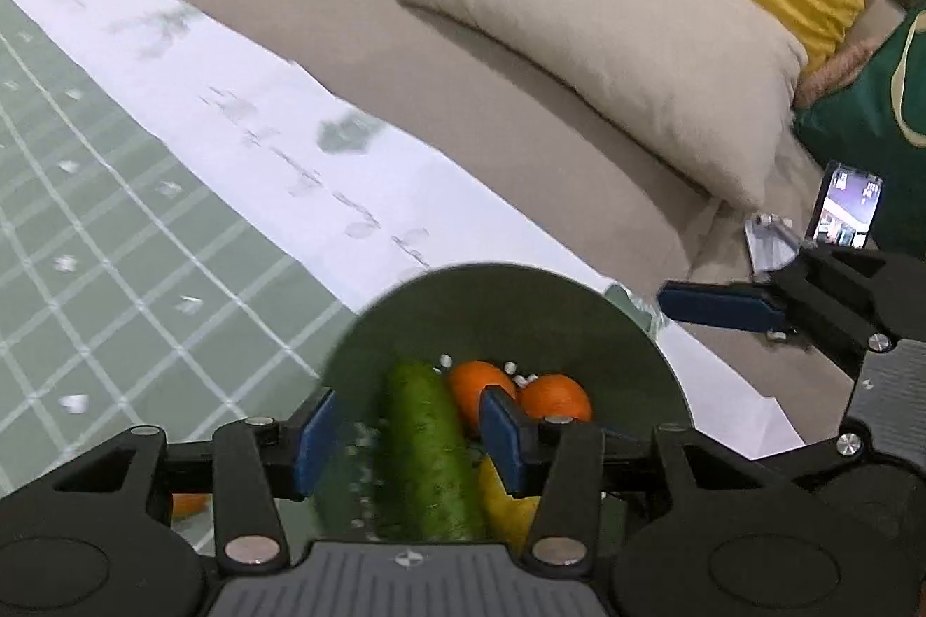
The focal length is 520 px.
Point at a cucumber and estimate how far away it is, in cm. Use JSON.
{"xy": [441, 506], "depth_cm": 21.7}
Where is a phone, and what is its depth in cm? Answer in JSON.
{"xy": [850, 193], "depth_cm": 29.8}
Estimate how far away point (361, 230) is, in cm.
36.8
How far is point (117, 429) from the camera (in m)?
0.264
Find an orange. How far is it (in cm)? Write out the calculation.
Position in the image: (465, 389)
Endpoints: (457, 406), (499, 369)
Size in pixels = sqrt((499 - 457)^2 + (406 - 369)^2) = 56 px
Actual size: about 3.1 cm
Depth = focal length * actual size / size in pixels = 520 * 3.1 / 56 = 28.8 cm
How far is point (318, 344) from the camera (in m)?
0.315
